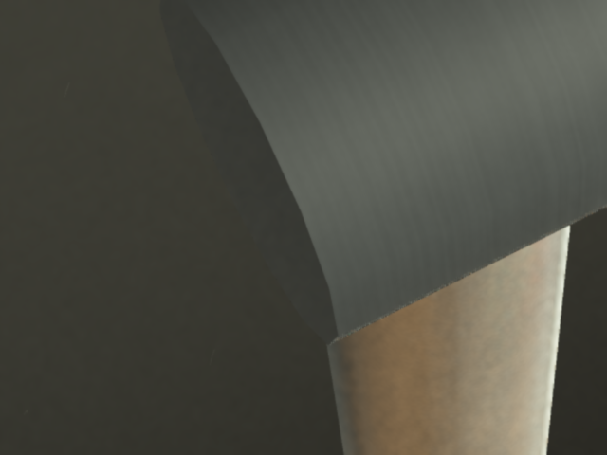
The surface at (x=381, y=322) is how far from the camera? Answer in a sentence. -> The camera depth at the surface at (x=381, y=322) is 313 millimetres.
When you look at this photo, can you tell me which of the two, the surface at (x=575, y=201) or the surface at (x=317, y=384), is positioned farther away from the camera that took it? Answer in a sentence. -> In this photo, of the surface at (x=575, y=201) and the surface at (x=317, y=384), the more distant one is the surface at (x=317, y=384).
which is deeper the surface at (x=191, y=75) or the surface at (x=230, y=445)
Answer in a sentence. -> Of the surface at (x=191, y=75) and the surface at (x=230, y=445), the one with the larger depth is the surface at (x=230, y=445).
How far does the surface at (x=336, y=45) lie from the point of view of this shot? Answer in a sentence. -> Looking through the camera, the surface at (x=336, y=45) is about 252 millimetres away.
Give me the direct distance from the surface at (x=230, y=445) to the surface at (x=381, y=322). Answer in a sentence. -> The real-world distance between the surface at (x=230, y=445) and the surface at (x=381, y=322) is approximately 1393 millimetres.
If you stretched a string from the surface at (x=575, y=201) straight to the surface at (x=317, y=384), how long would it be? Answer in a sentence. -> Measured in 3D, the distance from the surface at (x=575, y=201) to the surface at (x=317, y=384) is 1450 millimetres.
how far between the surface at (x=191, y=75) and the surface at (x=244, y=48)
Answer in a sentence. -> The surface at (x=191, y=75) and the surface at (x=244, y=48) sit about 37 millimetres from each other.
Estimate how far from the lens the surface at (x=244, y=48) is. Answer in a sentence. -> The estimated depth of the surface at (x=244, y=48) from the camera is 252 millimetres.
